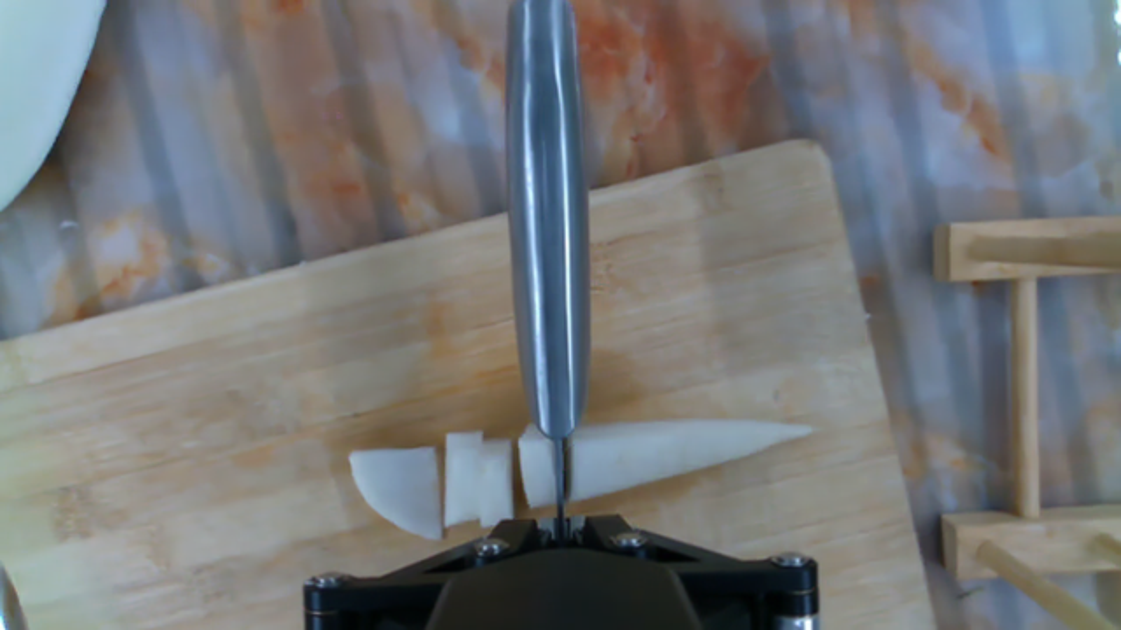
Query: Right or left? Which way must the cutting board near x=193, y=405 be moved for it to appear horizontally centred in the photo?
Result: Right
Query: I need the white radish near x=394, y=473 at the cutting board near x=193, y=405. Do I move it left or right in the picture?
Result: Left
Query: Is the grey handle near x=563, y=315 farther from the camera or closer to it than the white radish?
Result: Closer
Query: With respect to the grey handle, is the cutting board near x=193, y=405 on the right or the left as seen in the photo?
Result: Left
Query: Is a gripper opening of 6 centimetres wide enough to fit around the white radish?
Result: Yes
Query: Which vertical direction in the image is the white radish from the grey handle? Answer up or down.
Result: Down
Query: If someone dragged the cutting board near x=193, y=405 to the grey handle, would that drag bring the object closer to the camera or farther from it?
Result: Closer
